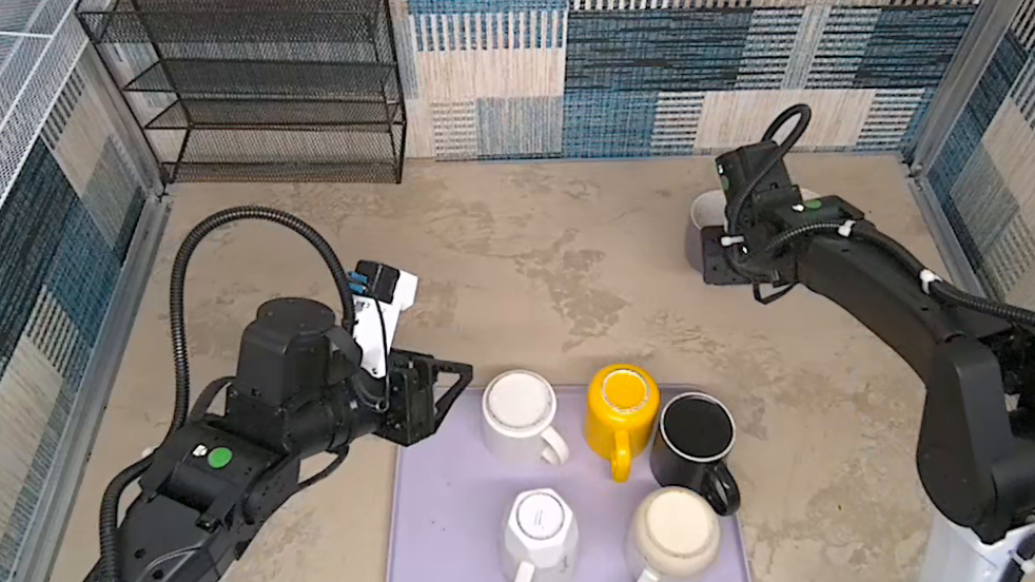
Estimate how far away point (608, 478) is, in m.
0.894
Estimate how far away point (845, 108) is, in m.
1.211
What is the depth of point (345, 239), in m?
1.155
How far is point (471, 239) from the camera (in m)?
1.145
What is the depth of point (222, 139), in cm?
121.2
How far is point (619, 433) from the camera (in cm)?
86.4
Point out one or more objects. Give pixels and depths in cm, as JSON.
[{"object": "cream upside-down mug", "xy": [676, 530], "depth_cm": 78.8}, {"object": "white upside-down mug", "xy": [518, 409], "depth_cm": 88.6}, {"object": "black ceramic mug", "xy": [696, 430], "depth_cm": 84.8}, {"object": "black mesh wire shelf", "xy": [238, 62], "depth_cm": 112.6}]
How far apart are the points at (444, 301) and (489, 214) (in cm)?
16.4
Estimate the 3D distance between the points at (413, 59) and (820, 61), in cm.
58.3
